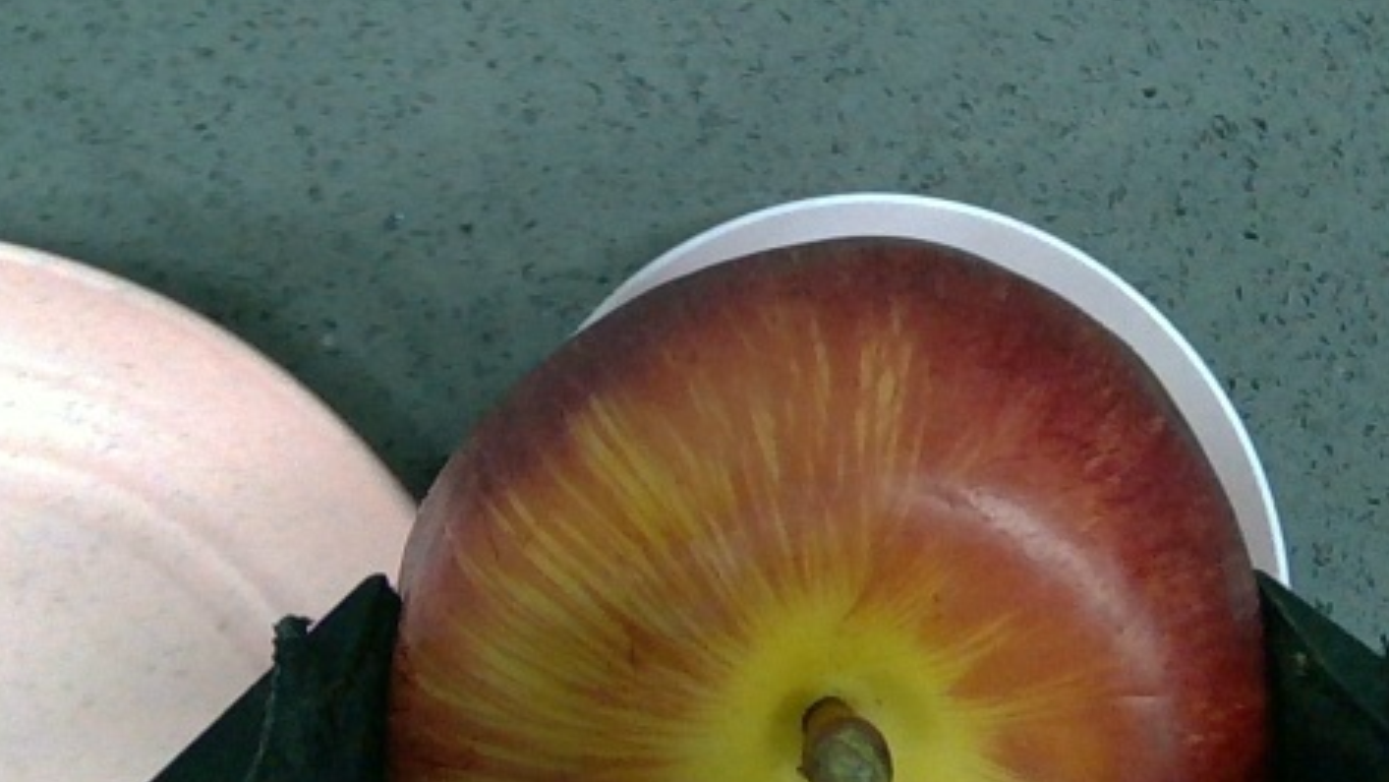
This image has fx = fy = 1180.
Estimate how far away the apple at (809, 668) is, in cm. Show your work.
Physical span ~ 6.5 cm
Opposite edges: (393, 668), (1263, 668)
Span in the image = 1263 - 393 = 870 px
Depth = focal length * physical span / span in the image = 1180 * 6.5 / 870 = 8.8 cm
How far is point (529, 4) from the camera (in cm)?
23.5
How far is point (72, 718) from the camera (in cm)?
19.0
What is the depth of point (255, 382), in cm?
17.9
